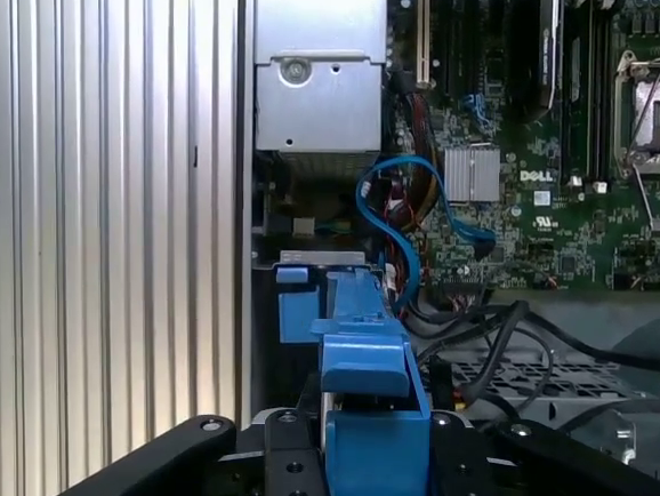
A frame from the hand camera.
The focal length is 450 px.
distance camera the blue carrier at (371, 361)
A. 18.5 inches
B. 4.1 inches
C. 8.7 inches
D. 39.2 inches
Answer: B. 4.1 inches
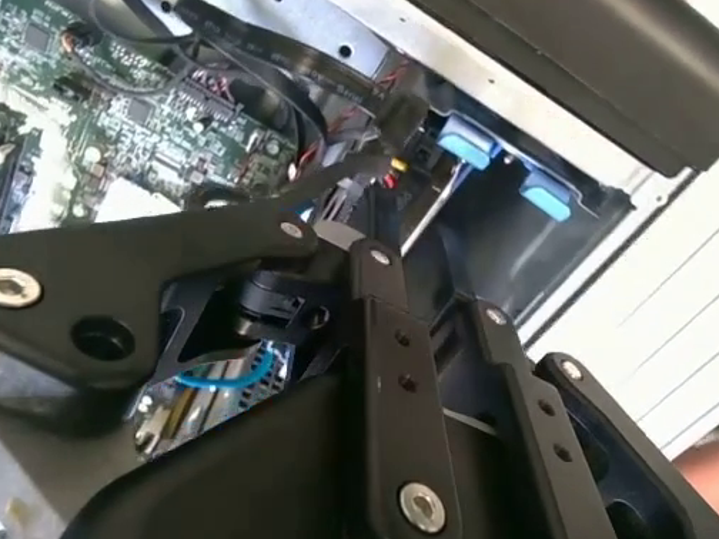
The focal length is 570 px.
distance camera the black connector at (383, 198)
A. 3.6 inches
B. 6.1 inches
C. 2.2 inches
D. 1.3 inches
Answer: B. 6.1 inches
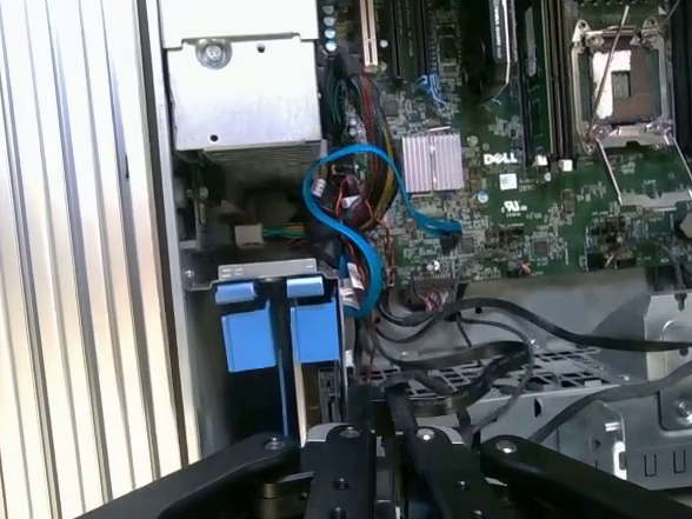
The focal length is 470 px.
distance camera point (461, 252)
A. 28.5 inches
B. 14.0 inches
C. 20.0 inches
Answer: B. 14.0 inches
